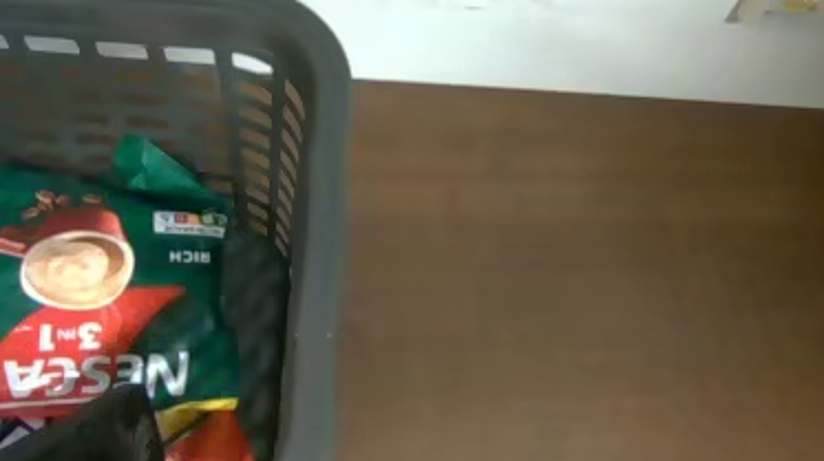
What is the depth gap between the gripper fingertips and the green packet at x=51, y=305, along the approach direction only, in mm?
258 mm
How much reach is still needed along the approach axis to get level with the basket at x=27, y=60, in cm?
32.1 cm
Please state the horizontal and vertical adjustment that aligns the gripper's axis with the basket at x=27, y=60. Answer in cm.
Left: 28.2 cm, down: 4.6 cm
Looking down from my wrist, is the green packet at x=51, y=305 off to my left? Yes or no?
Yes
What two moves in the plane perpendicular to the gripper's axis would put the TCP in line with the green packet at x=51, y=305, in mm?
Left: 264 mm, down: 171 mm
